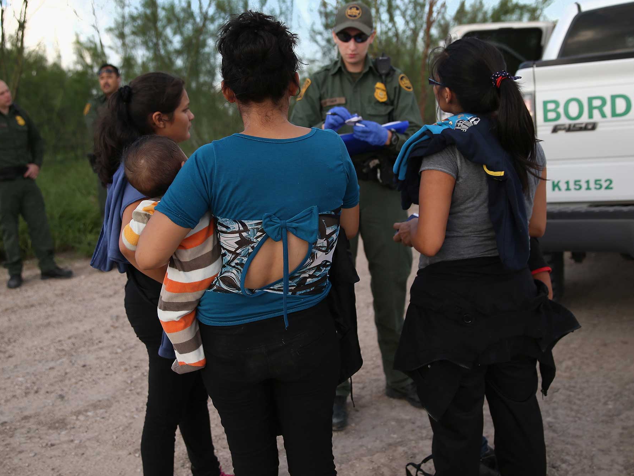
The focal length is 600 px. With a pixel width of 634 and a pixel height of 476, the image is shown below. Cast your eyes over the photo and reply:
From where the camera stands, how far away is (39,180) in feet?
30.1

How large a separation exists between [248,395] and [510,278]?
99cm

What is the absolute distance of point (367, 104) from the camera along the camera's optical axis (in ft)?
10.9

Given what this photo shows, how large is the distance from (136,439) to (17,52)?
6.57 metres

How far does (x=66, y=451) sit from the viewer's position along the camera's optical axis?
3092 mm

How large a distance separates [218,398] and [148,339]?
52 centimetres

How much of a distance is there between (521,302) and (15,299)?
5187 mm

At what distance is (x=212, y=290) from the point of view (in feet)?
5.81

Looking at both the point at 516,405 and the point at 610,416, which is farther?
the point at 610,416

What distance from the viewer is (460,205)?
2027 mm

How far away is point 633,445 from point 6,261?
19.8ft

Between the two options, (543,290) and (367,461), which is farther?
(367,461)

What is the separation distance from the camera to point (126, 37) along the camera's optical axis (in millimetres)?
8950

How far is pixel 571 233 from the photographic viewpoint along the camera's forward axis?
3.60m

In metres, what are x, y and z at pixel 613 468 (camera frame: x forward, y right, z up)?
(2.68, 1.32, -1.02)

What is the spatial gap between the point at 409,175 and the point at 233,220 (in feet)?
2.36

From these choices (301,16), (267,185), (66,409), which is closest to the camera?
(267,185)

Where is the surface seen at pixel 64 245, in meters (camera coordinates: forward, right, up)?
(7.50, -3.17, -0.10)

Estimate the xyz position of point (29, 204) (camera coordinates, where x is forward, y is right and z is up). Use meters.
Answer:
(6.51, -3.13, 0.36)

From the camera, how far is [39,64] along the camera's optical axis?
13.1 m

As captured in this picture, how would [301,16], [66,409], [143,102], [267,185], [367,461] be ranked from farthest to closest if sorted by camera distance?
[301,16], [66,409], [367,461], [143,102], [267,185]

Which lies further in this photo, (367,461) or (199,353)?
(367,461)

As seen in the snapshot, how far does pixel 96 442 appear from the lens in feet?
10.4
